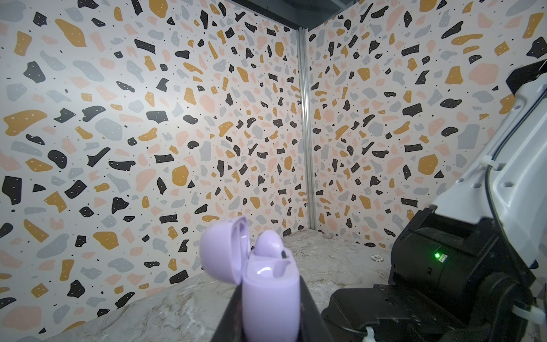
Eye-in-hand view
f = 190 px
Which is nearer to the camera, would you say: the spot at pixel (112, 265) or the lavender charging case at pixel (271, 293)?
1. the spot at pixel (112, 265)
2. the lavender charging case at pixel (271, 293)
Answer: 2. the lavender charging case at pixel (271, 293)
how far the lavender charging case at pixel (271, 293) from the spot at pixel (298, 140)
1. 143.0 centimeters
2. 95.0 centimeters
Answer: 2. 95.0 centimeters
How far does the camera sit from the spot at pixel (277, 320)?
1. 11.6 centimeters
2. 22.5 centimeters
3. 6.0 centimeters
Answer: 3. 6.0 centimeters
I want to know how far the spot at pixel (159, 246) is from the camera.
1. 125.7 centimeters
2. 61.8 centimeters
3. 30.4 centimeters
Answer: 2. 61.8 centimeters
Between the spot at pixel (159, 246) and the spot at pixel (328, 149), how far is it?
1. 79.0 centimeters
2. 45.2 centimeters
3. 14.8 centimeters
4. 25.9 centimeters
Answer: 1. 79.0 centimeters
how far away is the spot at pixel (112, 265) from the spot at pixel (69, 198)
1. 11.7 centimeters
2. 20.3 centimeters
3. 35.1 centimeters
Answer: 2. 20.3 centimeters
